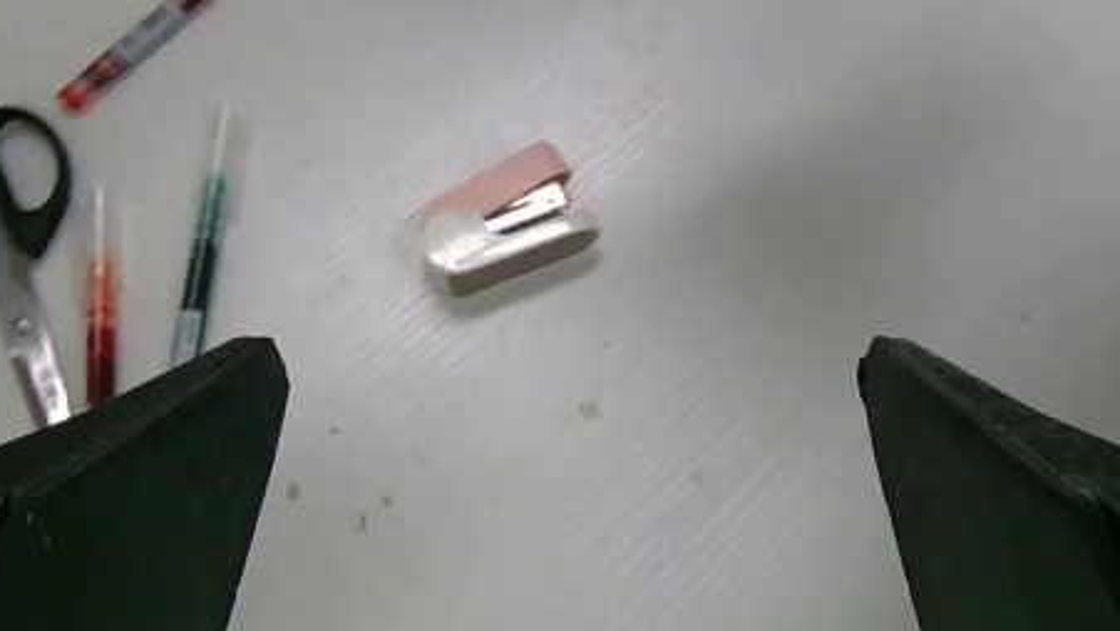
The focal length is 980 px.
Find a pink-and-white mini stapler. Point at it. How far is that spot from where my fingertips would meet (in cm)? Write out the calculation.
Where the fingertips would meet: pixel (572, 358), depth: about 14.9 cm
Pink-and-white mini stapler: pixel (507, 224), depth: about 35.6 cm
Ahead = object depth - fingertip depth = 35.6 - 14.9 = 20.7 cm
Right of the fingertips: about -3.2 cm
Down from the fingertips: about -2.6 cm
Straight-line distance = sqrt(ahead^2 + right^2 + down^2) = sqrt(20.7^2 + (-3.2)^2 + (-2.6)^2) = 21.1 cm
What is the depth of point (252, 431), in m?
0.137
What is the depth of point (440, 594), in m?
0.331
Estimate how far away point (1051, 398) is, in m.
0.378
